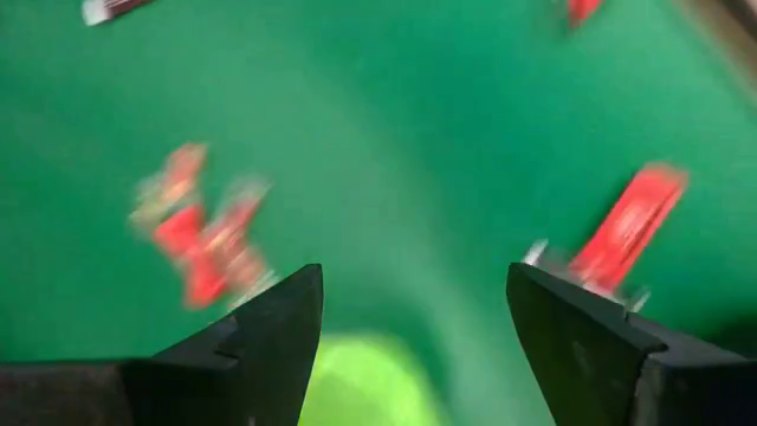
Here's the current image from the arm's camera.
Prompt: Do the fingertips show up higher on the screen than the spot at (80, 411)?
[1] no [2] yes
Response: [2]

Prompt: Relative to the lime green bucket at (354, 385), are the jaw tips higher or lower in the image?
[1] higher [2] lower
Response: [1]

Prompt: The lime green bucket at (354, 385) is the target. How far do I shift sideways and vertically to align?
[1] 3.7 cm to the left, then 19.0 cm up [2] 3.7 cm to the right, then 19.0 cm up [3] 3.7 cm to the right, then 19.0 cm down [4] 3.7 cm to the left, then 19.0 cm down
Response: [4]

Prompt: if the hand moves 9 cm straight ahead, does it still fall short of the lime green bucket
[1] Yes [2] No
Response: [1]

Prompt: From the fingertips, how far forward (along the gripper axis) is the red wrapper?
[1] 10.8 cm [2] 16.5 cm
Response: [2]

